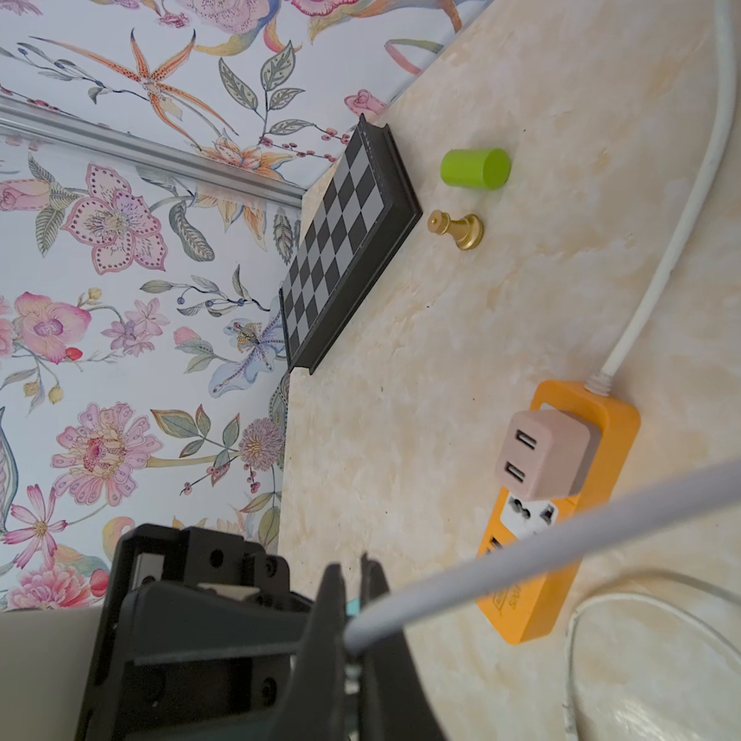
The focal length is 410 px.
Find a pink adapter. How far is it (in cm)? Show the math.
Pixel: (542, 460)
Edge pixels: (531, 501), (562, 411)
Size in pixels = √((562 − 531)² + (501 − 411)²) = 95 px
Real size ≈ 4.8 cm
Depth = focal length × real size / size in pixels = 410 × 4.8 / 95 = 20.7 cm
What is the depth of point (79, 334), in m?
0.65
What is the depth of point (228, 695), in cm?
13.5
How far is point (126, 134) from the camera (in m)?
0.66
